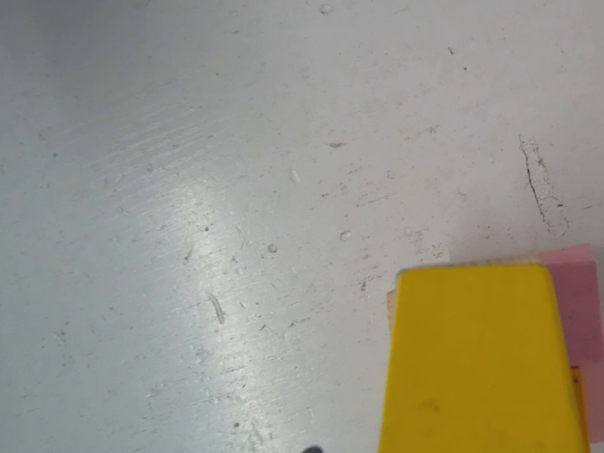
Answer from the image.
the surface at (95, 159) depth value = 0.21 m
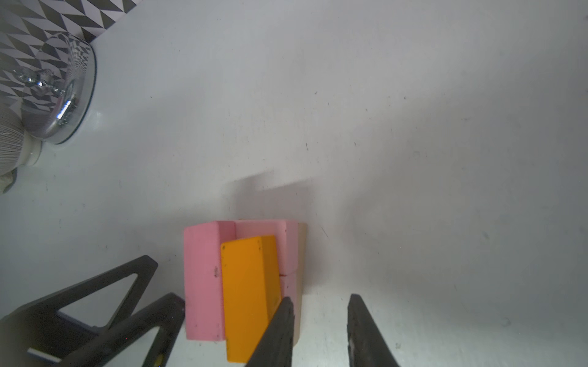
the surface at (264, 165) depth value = 0.16 m
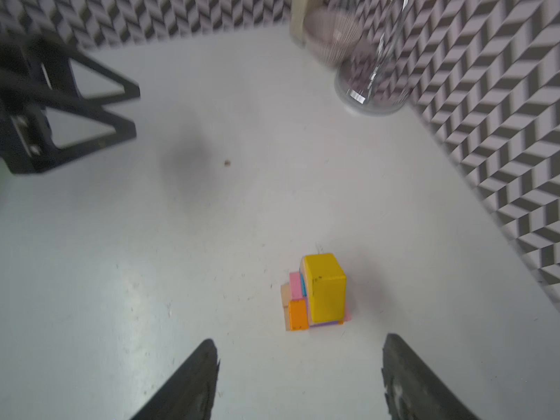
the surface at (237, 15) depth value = 0.56 m
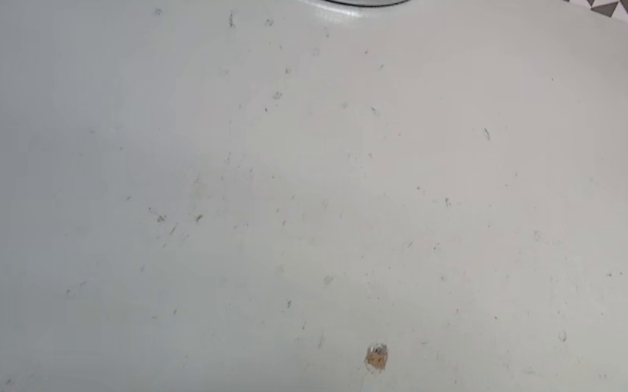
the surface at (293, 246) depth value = 0.26 m
